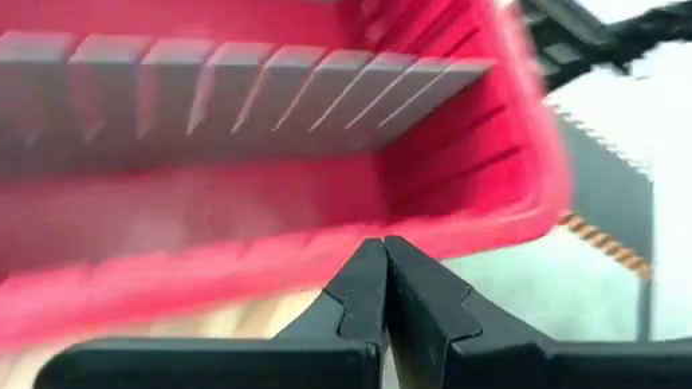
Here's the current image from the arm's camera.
What's the range from the camera to the spot at <3, 211>? In centimetres, please. Roughly is fine. Return JSON.
=> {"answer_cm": 32}
the camera and the spot at <394, 158> less than 100 centimetres apart? Return JSON.
=> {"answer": true}
Is distance camera to the spot at <326, 193> smaller than 60 centimetres? Return JSON.
=> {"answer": true}
Give the depth of the spot at <597, 309> relative to the camera. In centimetres, please. Roughly is fine. Return JSON.
=> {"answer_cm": 159}
In this picture, how far from the camera is the spot at <557, 79>? In centimetres, please. Roughly is fine. Return JSON.
=> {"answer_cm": 74}
Between the spot at <421, 3> and the spot at <643, 42>, how much farther out is the latter? In centimetres, please. Roughly is fine. Return JSON.
=> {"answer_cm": 28}
The spot at <326, 193> is how far from the spot at <557, 79>? In centimetres, please. Roughly is fine. Return JSON.
=> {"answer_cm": 53}
Length of the straight line joining the spot at <3, 211> and the spot at <643, 42>? In centimetres, please. Roughly is fine. Return JSON.
=> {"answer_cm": 83}
